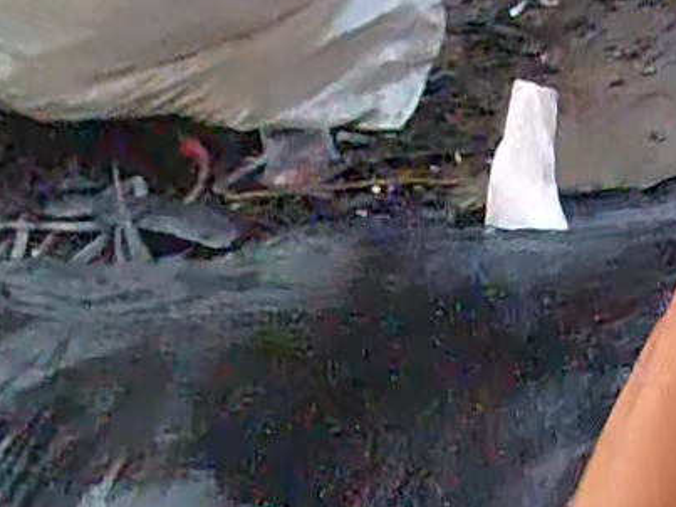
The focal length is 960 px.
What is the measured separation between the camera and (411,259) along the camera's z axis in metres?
0.806

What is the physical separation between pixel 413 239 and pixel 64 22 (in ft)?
1.375

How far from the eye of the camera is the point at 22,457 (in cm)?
73.3

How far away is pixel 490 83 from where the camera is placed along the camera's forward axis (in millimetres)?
1133

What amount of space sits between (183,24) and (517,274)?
1.319 feet

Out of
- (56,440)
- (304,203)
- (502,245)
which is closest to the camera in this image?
(56,440)

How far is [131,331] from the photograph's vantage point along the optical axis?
81.5cm

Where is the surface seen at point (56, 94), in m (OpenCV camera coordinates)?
(-0.294, -0.168, 1.094)

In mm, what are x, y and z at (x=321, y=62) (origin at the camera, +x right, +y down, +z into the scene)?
(-12, -194, 1005)

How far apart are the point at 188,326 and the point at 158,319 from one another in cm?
3.0

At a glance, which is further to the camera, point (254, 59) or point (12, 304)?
point (254, 59)

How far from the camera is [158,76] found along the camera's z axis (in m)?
1.015

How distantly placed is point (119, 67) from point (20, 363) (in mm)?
341

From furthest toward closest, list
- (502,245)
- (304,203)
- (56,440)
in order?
(304,203) > (502,245) > (56,440)

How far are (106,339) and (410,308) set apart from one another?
248 millimetres

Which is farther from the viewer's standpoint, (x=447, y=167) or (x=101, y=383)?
(x=447, y=167)

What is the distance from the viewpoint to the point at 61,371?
0.790 metres

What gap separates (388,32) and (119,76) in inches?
11.05

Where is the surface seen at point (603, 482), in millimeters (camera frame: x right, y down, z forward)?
(84, 73, 293)

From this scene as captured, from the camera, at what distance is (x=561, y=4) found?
1.258 m

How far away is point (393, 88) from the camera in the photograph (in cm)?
107.9

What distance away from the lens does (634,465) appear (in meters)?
0.290

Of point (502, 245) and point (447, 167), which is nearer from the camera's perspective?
point (502, 245)
